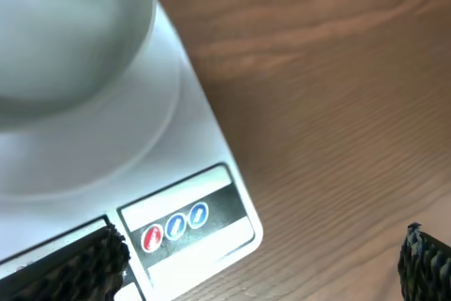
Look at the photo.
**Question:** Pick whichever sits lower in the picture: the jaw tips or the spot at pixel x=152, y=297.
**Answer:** the spot at pixel x=152, y=297

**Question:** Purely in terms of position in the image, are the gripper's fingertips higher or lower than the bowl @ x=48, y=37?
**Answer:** lower

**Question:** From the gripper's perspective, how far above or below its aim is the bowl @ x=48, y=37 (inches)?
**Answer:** 2.0 up

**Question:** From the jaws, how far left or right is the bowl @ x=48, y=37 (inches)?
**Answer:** 4.4 left

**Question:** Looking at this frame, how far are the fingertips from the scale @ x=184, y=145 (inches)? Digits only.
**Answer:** 4.2

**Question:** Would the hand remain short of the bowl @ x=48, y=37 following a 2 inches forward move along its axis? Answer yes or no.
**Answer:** yes

